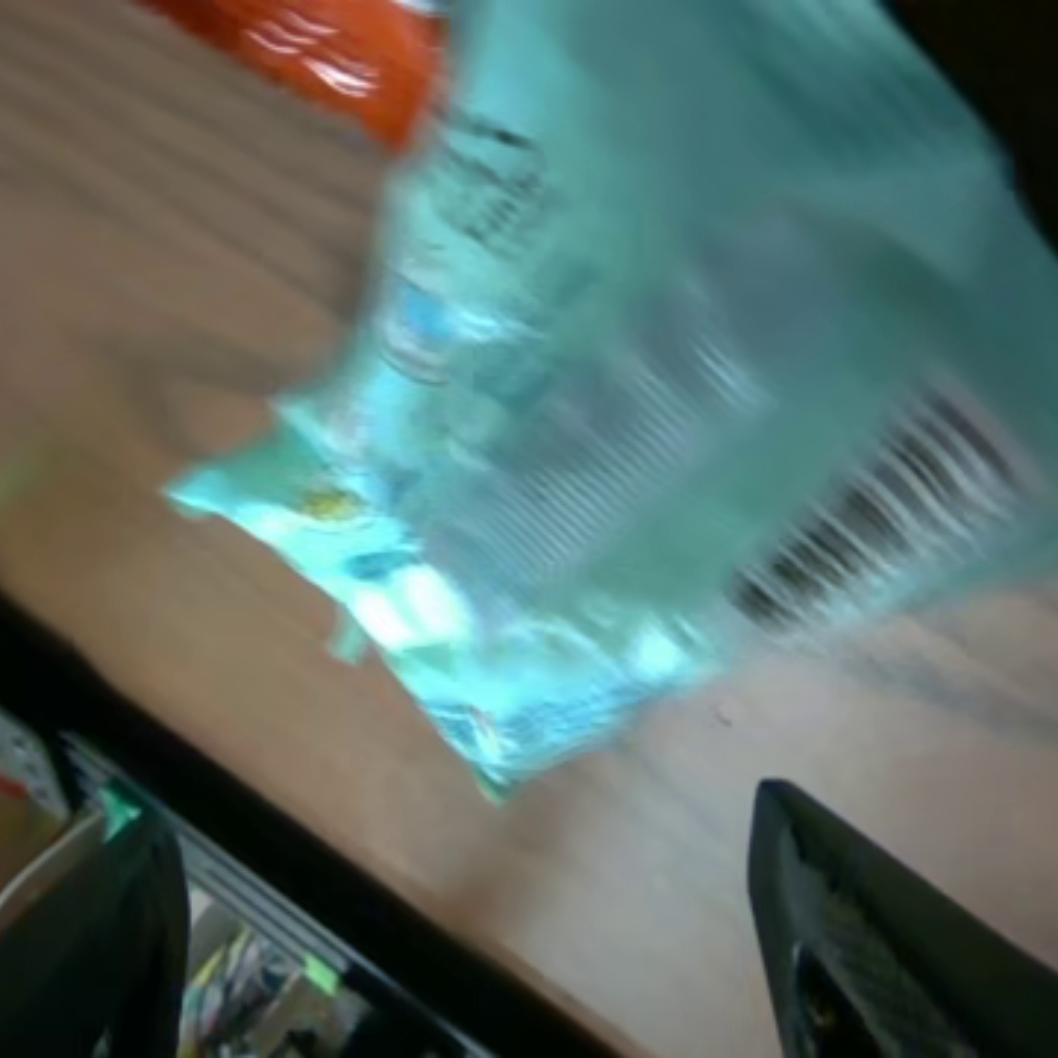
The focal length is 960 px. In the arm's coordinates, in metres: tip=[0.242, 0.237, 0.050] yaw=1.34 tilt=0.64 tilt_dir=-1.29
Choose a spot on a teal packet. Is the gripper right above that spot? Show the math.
Teal packet: pixel (739, 407)
Going straight down, the gripper lands at: (551, 717)
Offset right in the image ≈ 0.011 m
Offset up in the image ≈ 0.045 m
Image right, in the arm's axes = (cos(yaw), sin(yaw)) = (cos(1.34), sin(1.34)) = (0.229, 0.973)
Image up, in the arm's axes = (-sin(yaw), cos(yaw)) = (-0.973, 0.229)
Move = offset right × image right + offset up × image up = 0.011 × (0.229, 0.973) + 0.045 × (-0.973, 0.229) = (-0.041, 0.021) m
New position = tip + move = (0.242, 0.237) + (-0.041, 0.021) = (0.201, 0.258) m
Distance to move = √((-0.041)² + 0.021²) = 0.046 m
Lined up (within 0.02 m)? 0.046 ≥ 0.02, so no
